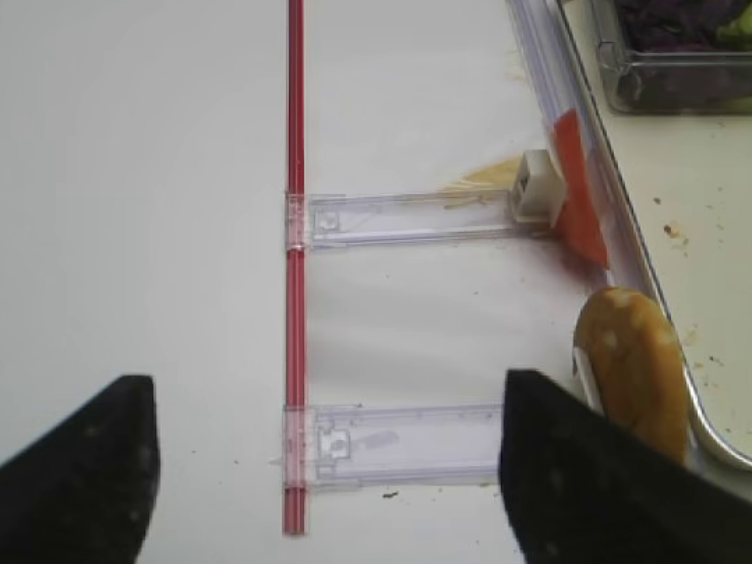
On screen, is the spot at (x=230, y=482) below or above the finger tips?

below

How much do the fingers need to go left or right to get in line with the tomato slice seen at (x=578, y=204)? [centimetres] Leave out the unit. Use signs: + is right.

13.1

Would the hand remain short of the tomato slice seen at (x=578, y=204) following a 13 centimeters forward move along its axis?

yes

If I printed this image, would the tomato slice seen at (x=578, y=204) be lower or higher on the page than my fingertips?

higher

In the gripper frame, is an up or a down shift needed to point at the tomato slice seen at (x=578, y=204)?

down

